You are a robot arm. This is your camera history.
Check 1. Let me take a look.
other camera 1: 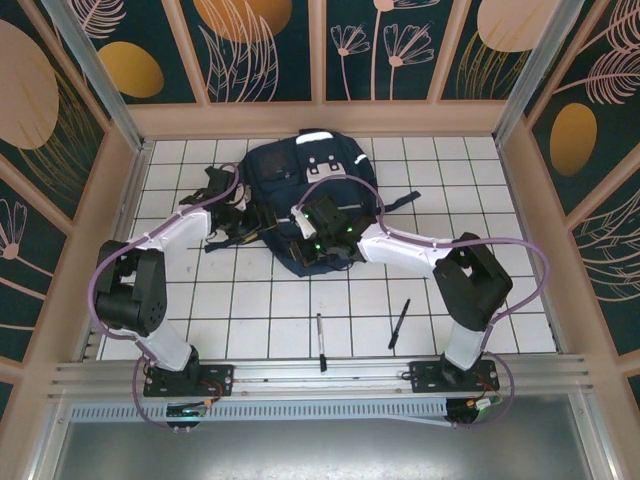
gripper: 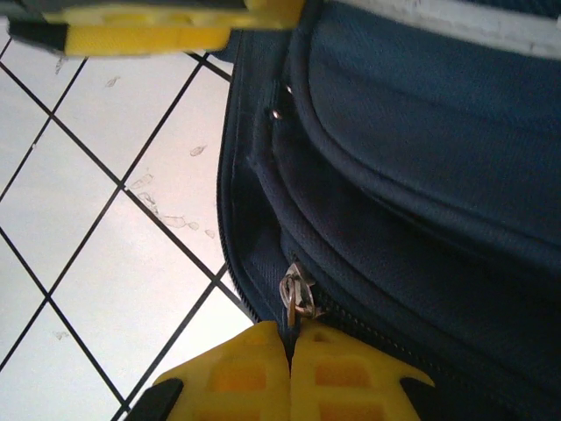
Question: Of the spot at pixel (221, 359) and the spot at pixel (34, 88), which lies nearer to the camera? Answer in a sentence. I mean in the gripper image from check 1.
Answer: The spot at pixel (221, 359) is closer.

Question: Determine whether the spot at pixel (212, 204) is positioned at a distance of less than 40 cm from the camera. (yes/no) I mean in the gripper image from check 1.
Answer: Yes

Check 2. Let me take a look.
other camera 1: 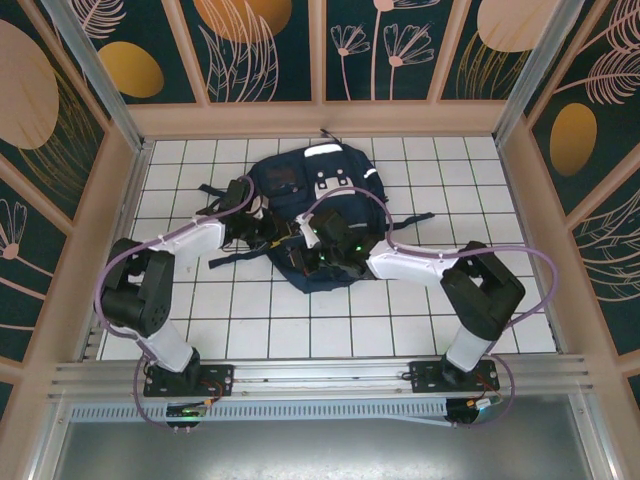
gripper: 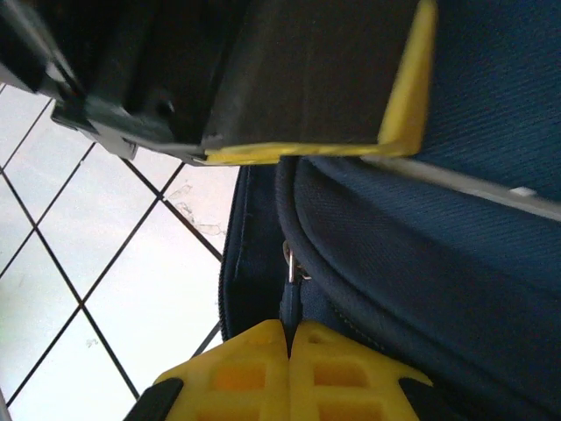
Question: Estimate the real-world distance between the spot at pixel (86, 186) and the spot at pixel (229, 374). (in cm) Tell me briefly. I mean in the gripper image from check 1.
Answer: About 22.8 cm apart.

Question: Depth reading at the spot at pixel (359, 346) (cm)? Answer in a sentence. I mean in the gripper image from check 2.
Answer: That's 7.5 cm.

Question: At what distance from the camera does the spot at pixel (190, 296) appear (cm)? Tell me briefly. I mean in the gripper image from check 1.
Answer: Somewhere near 20.6 cm.

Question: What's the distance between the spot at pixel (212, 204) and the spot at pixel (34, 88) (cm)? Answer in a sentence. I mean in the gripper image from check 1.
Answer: My estimate is 20.7 cm.

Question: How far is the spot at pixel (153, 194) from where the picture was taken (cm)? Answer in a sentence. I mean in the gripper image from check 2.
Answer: It's about 25.2 cm away.

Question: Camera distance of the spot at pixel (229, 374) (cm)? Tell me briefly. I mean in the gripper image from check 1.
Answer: Depth: 7.0 cm.

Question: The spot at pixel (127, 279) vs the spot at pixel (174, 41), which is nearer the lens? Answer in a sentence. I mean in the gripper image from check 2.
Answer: That's the spot at pixel (174, 41).

